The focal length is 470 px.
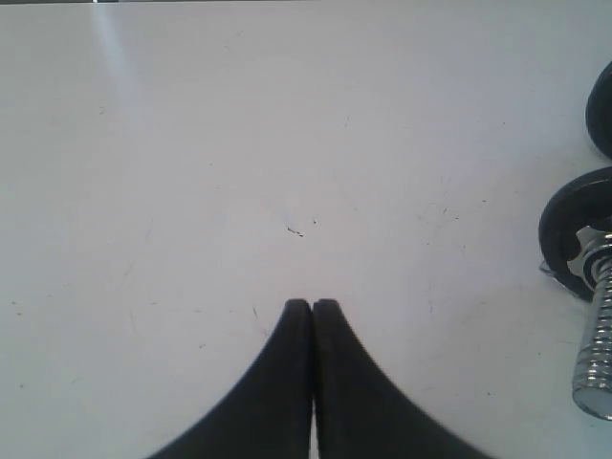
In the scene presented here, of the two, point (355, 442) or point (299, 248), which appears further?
point (299, 248)

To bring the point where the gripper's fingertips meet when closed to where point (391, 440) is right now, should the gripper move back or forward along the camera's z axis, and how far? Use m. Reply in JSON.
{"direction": "back", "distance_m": 0.057}

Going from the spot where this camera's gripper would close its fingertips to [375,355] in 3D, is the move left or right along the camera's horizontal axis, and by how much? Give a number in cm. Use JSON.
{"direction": "right", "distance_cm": 3.6}

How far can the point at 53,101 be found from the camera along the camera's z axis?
46.8 centimetres

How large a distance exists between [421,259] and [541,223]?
0.235 ft

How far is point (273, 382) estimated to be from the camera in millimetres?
78

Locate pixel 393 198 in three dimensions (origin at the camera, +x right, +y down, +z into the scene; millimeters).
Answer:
(66, -7, 346)

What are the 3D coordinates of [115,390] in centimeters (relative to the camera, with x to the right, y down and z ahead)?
(-9.5, 9.1, 23.8)

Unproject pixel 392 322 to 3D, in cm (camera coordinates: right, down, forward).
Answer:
(4.9, 6.4, 26.4)

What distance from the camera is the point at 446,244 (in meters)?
0.309

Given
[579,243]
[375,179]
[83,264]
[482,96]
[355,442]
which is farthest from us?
[482,96]

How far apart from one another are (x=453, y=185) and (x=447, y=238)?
5.9cm

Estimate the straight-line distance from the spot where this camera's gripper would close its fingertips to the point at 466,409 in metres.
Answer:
0.146

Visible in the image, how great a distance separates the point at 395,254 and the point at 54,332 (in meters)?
0.205

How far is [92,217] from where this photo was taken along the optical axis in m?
0.337

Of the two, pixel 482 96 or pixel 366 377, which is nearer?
pixel 366 377

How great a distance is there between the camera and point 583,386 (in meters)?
0.191

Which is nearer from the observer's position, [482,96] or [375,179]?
[375,179]

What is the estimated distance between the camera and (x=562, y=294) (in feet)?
0.912

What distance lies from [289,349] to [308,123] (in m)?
0.352

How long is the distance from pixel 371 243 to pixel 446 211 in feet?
0.208

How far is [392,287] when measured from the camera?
283mm

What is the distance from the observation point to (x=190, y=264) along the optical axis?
301mm

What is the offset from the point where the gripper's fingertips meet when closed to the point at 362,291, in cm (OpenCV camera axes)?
(3.3, 1.8, 16.2)

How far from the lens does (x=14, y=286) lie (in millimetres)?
290

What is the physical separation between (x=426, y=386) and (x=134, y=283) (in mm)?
179

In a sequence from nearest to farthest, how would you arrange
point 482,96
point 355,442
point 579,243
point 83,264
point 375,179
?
1. point 355,442
2. point 579,243
3. point 83,264
4. point 375,179
5. point 482,96
